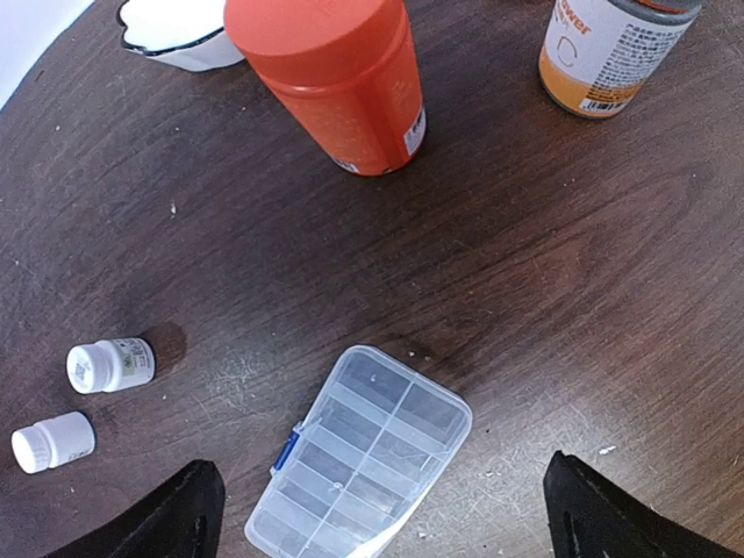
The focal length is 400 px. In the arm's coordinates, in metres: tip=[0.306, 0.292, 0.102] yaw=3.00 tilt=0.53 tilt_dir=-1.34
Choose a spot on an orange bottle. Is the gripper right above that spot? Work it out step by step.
Orange bottle: at (337, 58)
Where the gripper would land: (418, 415)
Offset right in the picture: about -0.008 m
Offset up in the picture: about 0.112 m
Picture right, in the arm's axes = (cos(yaw), sin(yaw)) = (cos(3.00), sin(3.00)) = (-0.990, 0.141)
Picture up, in the arm's axes = (-sin(yaw), cos(yaw)) = (-0.141, -0.990)
Move = offset right * picture right + offset up * picture up = -0.008 * (-0.990, 0.141) + 0.112 * (-0.141, -0.990) = (-0.008, -0.112) m
Target = tip + move = (0.306, 0.292) + (-0.008, -0.112) = (0.298, 0.180) m
Length of the move = sqrt((-0.008)^2 + (-0.112)^2) = 0.112 m
Lined up (within 0.02 m)? 0.112 >= 0.02, so no
